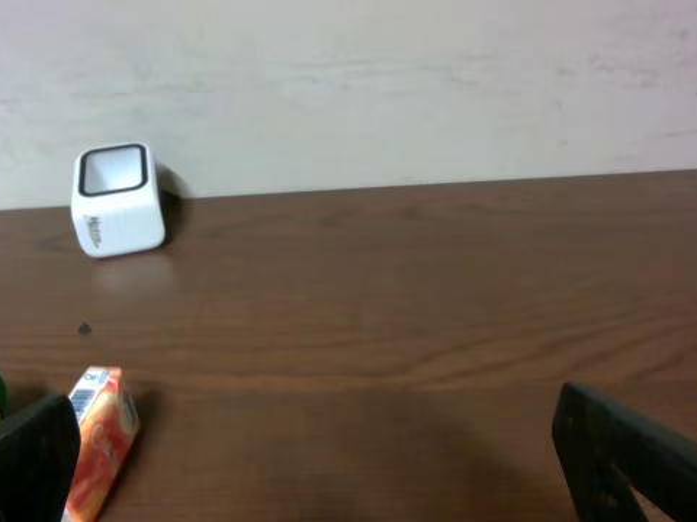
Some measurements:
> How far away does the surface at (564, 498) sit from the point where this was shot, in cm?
Looks like 24.9 cm.
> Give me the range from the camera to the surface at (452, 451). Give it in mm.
Its depth is about 273 mm.
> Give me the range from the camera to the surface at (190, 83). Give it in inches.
Maybe 20.3 in.
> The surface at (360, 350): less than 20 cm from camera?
nope
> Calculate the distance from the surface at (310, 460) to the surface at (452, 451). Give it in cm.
Looks like 8.1 cm.
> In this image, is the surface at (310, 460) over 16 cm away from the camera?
yep
